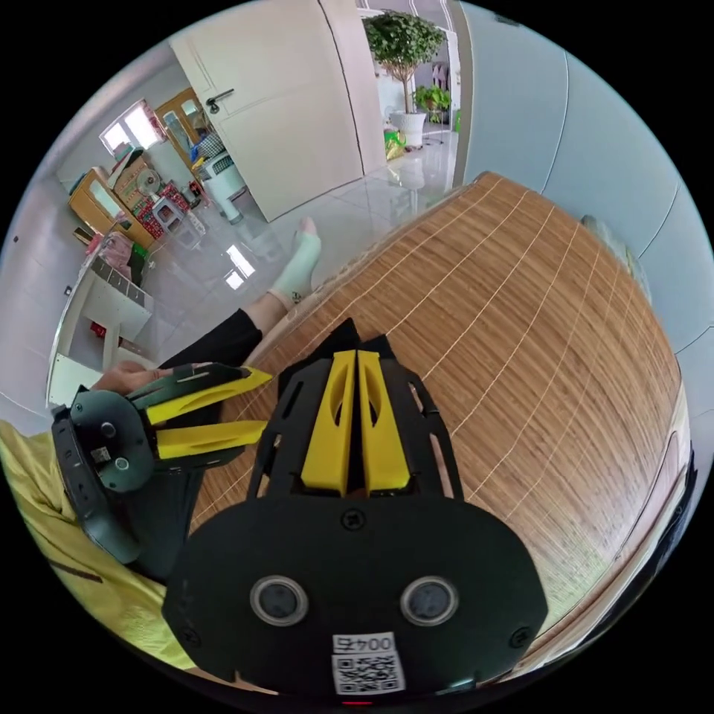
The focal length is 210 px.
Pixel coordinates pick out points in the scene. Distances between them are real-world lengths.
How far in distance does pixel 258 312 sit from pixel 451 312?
374 millimetres

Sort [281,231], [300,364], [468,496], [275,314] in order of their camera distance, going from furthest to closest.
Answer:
[281,231]
[275,314]
[300,364]
[468,496]

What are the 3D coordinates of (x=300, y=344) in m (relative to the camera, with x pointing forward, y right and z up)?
(0.314, -0.093, 0.028)

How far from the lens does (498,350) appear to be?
0.26 meters

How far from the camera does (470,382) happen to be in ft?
0.84

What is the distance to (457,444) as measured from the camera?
0.781 ft

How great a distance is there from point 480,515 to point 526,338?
316 millimetres

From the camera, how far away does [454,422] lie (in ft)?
0.81

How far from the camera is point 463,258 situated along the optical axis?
311 millimetres

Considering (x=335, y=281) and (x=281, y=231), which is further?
(x=281, y=231)

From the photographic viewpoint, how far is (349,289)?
1.075 ft

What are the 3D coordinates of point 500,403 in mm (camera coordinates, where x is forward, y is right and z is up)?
(241, 189, -55)

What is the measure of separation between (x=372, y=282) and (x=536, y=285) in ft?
0.97

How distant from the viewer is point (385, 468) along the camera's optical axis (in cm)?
6.3

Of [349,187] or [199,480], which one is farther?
[349,187]

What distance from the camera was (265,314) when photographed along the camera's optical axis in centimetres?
40.9

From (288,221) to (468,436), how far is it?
192.6cm

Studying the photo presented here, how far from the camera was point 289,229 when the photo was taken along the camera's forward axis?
142.0 cm

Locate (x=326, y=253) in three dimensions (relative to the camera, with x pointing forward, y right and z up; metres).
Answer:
(1.235, -0.222, 0.712)

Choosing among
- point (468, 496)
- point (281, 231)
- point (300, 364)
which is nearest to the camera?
point (468, 496)

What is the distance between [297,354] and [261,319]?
164mm

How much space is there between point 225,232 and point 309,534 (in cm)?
250.1

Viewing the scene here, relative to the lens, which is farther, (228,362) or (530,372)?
(228,362)
